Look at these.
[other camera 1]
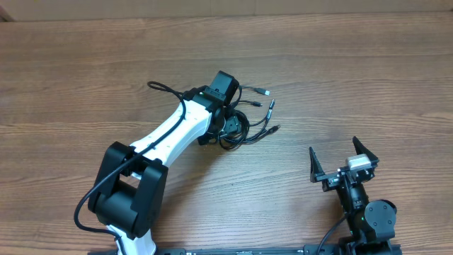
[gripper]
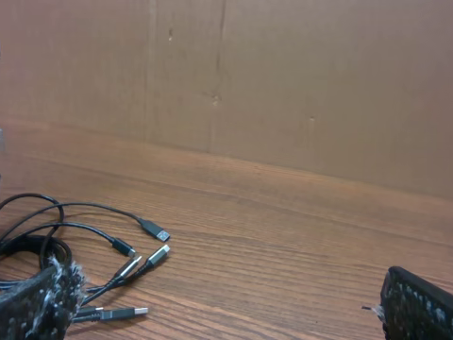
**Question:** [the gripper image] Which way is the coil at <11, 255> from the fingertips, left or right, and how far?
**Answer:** 24.6cm left.

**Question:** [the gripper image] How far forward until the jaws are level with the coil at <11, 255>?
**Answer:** 19.1cm.

